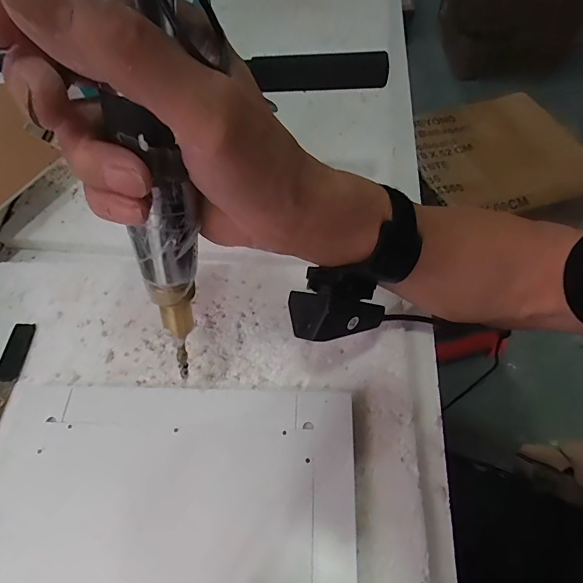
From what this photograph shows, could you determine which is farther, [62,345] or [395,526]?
[62,345]

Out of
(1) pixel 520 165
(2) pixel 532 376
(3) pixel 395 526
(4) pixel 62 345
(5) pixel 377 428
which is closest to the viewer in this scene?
(3) pixel 395 526

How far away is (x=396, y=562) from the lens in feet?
0.87

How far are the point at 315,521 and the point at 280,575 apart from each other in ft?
0.12

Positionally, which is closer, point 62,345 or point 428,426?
point 428,426

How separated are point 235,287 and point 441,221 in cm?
18.2

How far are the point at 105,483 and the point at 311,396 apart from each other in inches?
6.12

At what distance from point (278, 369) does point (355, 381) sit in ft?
0.20

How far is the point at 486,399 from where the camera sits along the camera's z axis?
1.13 m

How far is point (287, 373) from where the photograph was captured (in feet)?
1.09

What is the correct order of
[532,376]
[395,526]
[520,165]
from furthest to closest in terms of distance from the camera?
[532,376] > [520,165] > [395,526]

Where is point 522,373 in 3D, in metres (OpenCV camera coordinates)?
(0.587, 0.209, 1.049)

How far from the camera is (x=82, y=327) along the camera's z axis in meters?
0.36

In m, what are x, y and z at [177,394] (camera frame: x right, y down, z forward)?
(-0.086, 0.078, 0.314)

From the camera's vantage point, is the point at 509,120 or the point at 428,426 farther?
the point at 509,120

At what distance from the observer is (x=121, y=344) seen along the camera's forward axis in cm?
35.2

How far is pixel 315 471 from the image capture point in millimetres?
282

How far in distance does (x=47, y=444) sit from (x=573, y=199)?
2.588 ft

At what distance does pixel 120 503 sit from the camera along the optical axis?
0.28 meters

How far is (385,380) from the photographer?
1.076 feet

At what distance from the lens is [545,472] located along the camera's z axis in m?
0.40

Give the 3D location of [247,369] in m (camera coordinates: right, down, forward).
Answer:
(-0.035, 0.063, 0.336)

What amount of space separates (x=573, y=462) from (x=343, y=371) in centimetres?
27.1
